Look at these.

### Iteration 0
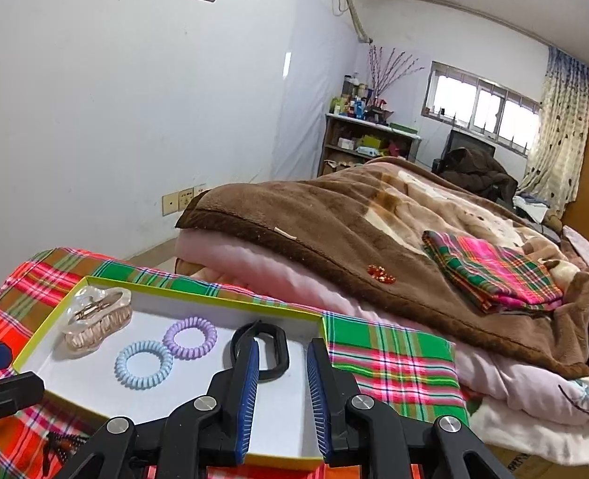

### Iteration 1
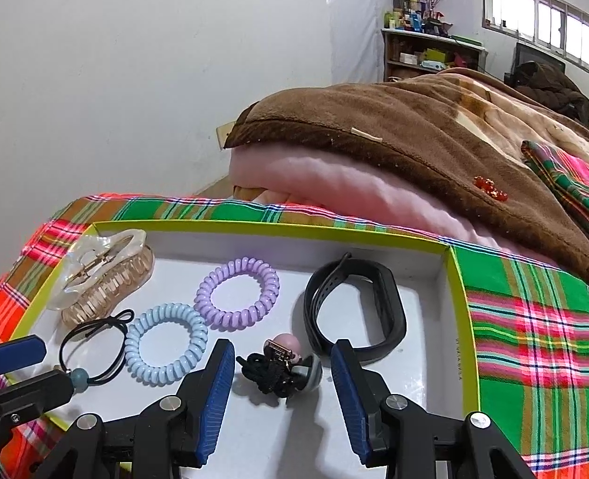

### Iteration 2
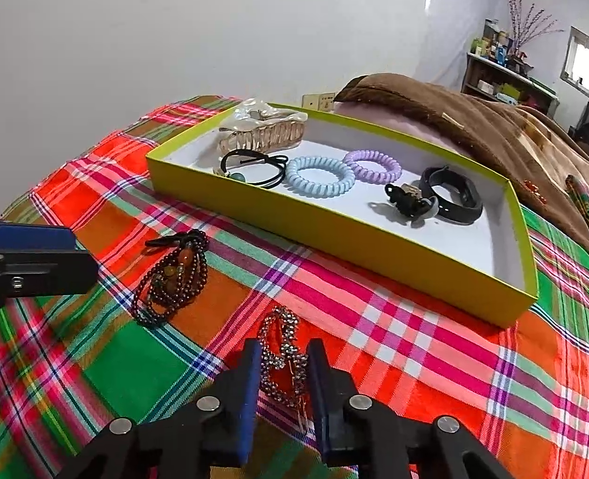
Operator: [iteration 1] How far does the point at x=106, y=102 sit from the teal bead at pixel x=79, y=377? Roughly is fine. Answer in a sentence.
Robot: It comes to 3 ft.
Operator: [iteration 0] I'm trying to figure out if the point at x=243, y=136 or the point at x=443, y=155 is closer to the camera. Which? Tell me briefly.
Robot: The point at x=243, y=136.
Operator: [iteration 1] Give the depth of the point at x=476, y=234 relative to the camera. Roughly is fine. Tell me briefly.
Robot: Depth: 1 ft.
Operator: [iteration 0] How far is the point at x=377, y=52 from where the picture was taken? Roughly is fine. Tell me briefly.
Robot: Roughly 7 ft.
